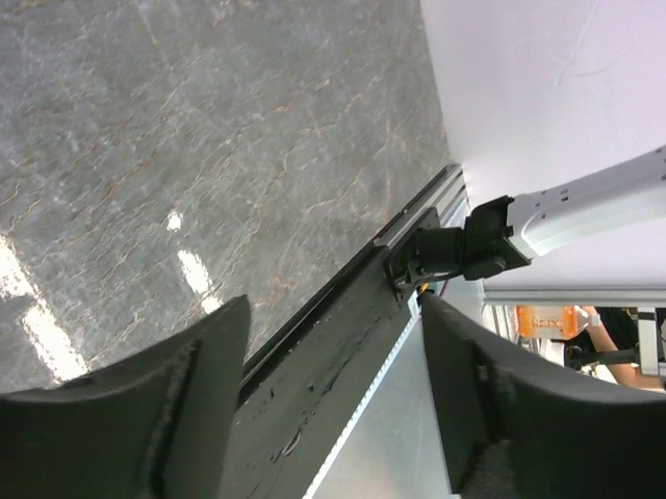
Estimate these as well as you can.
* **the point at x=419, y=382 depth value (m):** 0.572
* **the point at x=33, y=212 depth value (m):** 0.196
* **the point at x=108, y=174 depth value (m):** 0.227
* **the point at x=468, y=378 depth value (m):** 0.092
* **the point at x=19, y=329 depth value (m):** 0.188
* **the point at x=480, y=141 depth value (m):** 0.766
